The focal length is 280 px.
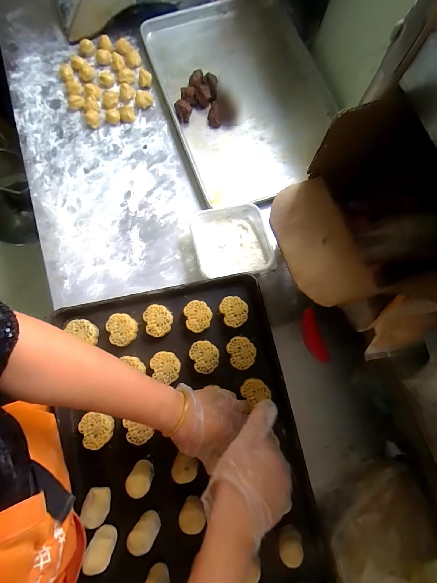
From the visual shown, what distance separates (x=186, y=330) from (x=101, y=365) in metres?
0.213

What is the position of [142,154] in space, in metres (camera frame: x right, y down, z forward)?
(-0.190, -0.341, 0.684)

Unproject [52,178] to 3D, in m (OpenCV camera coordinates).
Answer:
(-0.398, -0.270, 0.658)

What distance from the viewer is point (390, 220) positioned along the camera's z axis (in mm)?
373

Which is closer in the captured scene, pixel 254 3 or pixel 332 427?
pixel 332 427

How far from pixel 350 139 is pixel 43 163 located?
70.1 centimetres

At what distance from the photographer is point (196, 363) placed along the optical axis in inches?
19.96

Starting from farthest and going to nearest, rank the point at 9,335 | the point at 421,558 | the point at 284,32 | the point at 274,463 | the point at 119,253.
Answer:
the point at 284,32
the point at 119,253
the point at 421,558
the point at 274,463
the point at 9,335

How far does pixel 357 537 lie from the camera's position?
43.6 cm

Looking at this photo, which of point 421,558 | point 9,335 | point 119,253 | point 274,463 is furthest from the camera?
point 119,253

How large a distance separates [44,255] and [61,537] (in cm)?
51.9

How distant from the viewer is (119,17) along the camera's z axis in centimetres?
71.1

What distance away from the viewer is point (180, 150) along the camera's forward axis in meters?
0.682

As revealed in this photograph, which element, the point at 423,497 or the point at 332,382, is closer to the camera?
the point at 423,497

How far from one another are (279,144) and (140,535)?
838 mm

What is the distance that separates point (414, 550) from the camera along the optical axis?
42.0cm

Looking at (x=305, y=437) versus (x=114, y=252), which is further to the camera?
(x=114, y=252)

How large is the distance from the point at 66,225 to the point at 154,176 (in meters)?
0.236

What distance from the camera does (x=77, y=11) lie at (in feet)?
2.173

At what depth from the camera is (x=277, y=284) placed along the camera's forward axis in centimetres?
61.1

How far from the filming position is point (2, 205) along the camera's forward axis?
1.447 m

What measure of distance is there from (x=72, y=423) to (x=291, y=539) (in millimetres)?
412

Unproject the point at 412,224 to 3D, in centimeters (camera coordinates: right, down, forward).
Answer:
(25.3, -8.8, 36.0)
